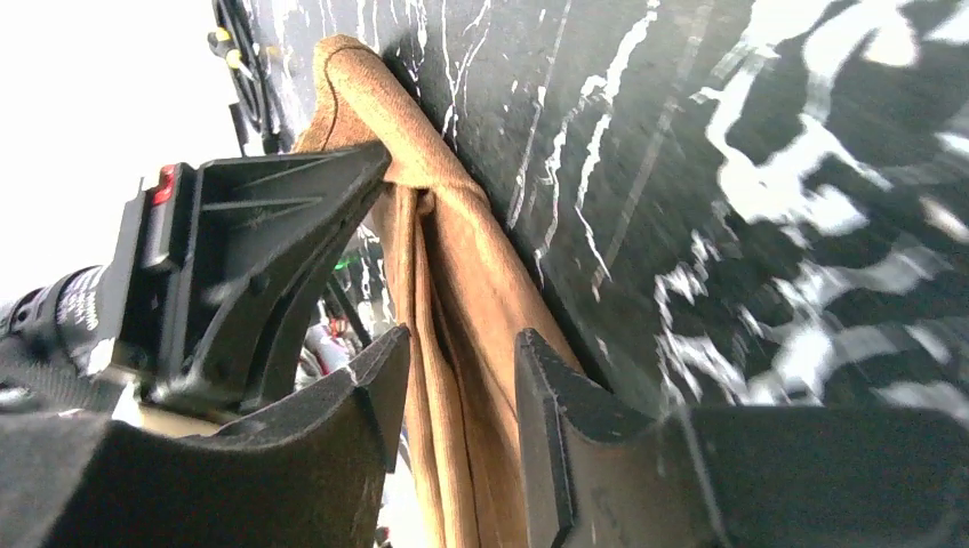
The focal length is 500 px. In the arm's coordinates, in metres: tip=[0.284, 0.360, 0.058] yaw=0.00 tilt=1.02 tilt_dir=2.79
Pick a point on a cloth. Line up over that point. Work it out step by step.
Cloth: pixel (465, 296)
Going straight down, the gripper lands at: (541, 303)
Error right in the image ≈ -0.037 m
Error up in the image ≈ -0.016 m
Image right, in the arm's axes = (cos(yaw), sin(yaw)) = (cos(0.00), sin(0.00)) = (1.000, 0.000)
Image up, in the arm's axes = (-sin(yaw), cos(yaw)) = (0.000, 1.000)
Move = error right × image right + error up × image up = -0.037 × (1.000, 0.000) + (-0.016) × (0.000, 1.000) = (-0.037, -0.016) m
Goal = tip + move = (0.284, 0.360) + (-0.037, -0.016) = (0.247, 0.344) m
Length of the move = √((-0.037)² + (-0.016)²) = 0.040 m
Lined up before moving (within 0.02 m)? 0.040 ≥ 0.02, so no
